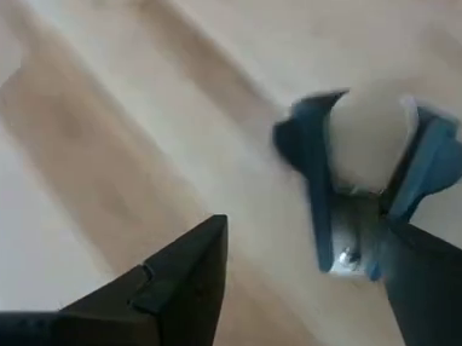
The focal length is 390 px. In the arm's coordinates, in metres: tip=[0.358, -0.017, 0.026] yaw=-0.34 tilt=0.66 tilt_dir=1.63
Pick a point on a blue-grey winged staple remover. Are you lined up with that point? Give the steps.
Blue-grey winged staple remover: pixel (369, 182)
Where the gripper would land, going straight down: (322, 245)
Offset right in the picture ≈ 0.015 m
Offset up in the picture ≈ 0.020 m
Picture right, in the arm's axes = (cos(yaw), sin(yaw)) = (cos(-0.34), sin(-0.34)) = (0.943, -0.333)
Picture up, in the arm's axes = (-sin(yaw), cos(yaw)) = (0.333, 0.943)
Move = offset right × picture right + offset up × picture up = 0.015 × (0.943, -0.333) + 0.020 × (0.333, 0.943) = (0.021, 0.014) m
Goal = tip + move = (0.358, -0.017) + (0.021, 0.014) = (0.379, -0.003) m
Distance to move = √(0.021² + 0.014²) = 0.025 m
Lined up (within 0.02 m)? 0.025 ≥ 0.02, so no
